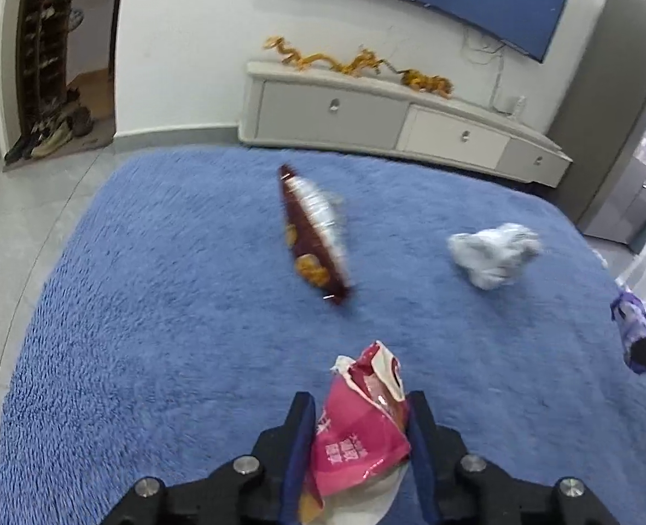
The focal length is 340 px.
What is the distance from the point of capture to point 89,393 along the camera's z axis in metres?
0.135

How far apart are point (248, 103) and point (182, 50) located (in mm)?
454

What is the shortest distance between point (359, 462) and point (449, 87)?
5.443ft

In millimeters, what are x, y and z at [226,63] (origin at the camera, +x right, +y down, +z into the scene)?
(-427, -858, 1210)

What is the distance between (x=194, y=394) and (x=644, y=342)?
26.8 centimetres

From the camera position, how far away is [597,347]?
22.1 cm

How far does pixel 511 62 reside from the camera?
1.394m

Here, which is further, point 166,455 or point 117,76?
point 117,76

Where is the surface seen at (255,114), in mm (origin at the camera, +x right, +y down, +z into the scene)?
(-260, -557, 1153)

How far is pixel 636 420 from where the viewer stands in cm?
16.5

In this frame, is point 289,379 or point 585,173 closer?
point 289,379

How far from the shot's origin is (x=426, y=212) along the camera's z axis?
1.032ft

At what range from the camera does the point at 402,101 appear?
1238 mm

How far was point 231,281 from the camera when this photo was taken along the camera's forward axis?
0.211m

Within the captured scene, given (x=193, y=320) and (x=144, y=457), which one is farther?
(x=193, y=320)

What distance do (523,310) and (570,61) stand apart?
2.201 meters

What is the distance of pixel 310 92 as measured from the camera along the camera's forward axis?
1.140 metres
